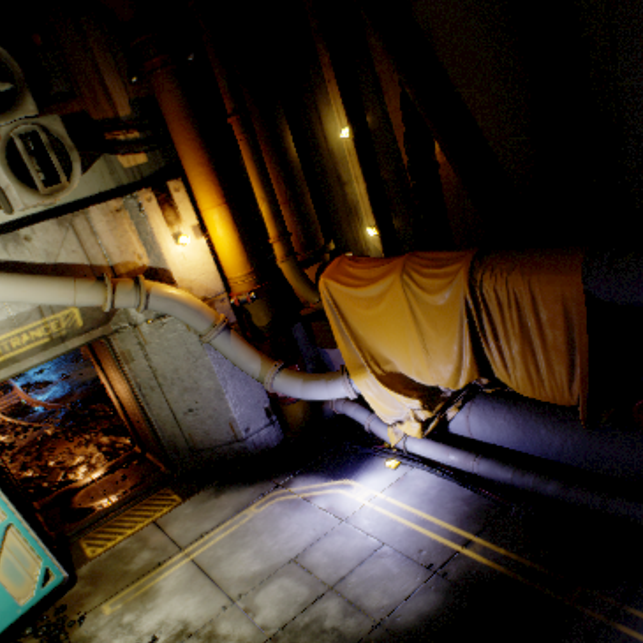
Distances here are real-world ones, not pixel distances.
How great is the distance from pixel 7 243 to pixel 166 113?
2.49 metres

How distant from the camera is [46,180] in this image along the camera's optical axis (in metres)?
6.83

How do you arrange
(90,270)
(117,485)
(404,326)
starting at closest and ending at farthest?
(404,326)
(90,270)
(117,485)

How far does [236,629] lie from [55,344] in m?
4.44

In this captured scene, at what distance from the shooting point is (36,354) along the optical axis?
24.4 feet

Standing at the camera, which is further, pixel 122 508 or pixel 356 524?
pixel 122 508

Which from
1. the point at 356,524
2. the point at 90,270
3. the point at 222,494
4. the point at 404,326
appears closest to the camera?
the point at 356,524

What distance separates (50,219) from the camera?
7.31 meters

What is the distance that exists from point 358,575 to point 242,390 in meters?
3.69

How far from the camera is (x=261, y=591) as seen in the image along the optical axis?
5589 mm

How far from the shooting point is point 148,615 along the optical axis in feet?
19.0

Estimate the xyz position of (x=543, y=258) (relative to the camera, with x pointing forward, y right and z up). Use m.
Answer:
(5.08, 1.99, 0.54)

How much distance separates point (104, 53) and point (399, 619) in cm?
738

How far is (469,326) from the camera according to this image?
589 cm

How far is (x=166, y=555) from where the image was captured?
677 cm

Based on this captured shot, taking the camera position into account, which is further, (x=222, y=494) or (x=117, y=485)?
(x=117, y=485)

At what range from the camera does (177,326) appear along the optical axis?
7.94m

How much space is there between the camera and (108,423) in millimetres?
11684

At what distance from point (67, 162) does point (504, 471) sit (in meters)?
6.05

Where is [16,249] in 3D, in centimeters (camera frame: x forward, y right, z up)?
(685, -349, 78)

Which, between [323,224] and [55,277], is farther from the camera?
[323,224]

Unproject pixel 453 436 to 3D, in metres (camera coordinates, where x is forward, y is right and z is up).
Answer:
(7.01, 1.70, -1.48)

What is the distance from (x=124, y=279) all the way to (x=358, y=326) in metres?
2.97
